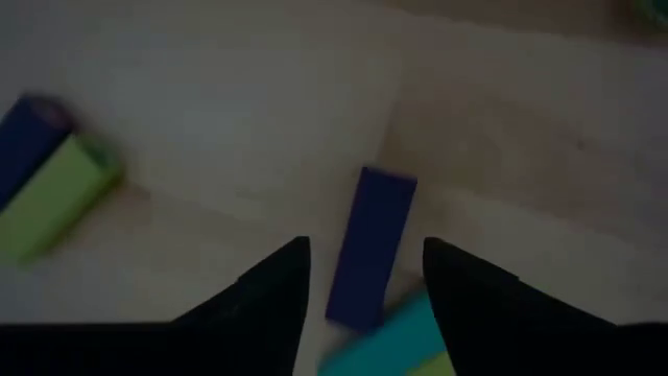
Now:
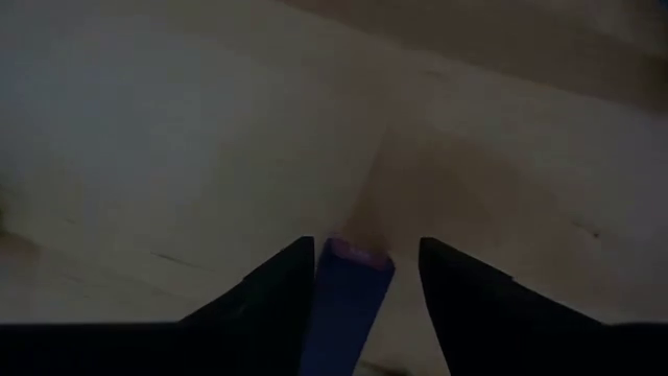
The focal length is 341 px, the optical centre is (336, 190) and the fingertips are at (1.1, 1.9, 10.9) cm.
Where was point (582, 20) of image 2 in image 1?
out of view
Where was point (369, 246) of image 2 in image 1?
[396, 168]
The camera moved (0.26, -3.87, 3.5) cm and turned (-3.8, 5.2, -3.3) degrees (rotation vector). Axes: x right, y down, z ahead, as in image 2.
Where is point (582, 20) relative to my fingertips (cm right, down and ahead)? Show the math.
In image 1: out of view, so can't triangulate
Depth by eye ≈ 10.1 cm
Right of the camera = (x - centre x) · depth / focal length = (582 - 336) · 10.1 / 341 = 7.3 cm
Down from the camera = (y - centre y) · depth / focal length = (20 - 190) · 10.1 / 341 = -5.0 cm
From the fingertips = (right, down, depth) - fingertips = (7.3, -5.0, 10.1) - (1.1, 1.9, 10.9) = (6.2, -6.9, -0.8) cm
Between the fingers? no
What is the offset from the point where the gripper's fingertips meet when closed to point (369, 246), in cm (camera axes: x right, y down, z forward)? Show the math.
In image 1: (396, 168)
Lens distortion: small
Corrected for the turn = (396, 168) rotated by (3.8, -5.2, 3.3) degrees = (367, 148)
Disparity in y = 148 - 246 = -98 px
Pixels from centre = 148 - 190 = -42 px
Depth = (focal length · move down - pixels from centre · move ahead) / disparity = (341 · (-3.87) - (-42) · 3.5) / (-98) = (-1319.67 - (-147)) / (-98) = -1172.67 / (-98) = 12.0 cm
Right of the camera = (x - centre x) · depth / focal length = (369 - 336) · 12.0 / 341 = 1.2 cm
Down from the camera = (y - centre y) · depth / focal length = (246 - 190) · 12.0 / 341 = 2.0 cm
From the fingertips = (right, down, depth) - fingertips = (1.2, 2.0, 12.0) - (1.1, 1.9, 10.9) = (0.1, 0.1, 1.1) cm
Between the fingers? maybe
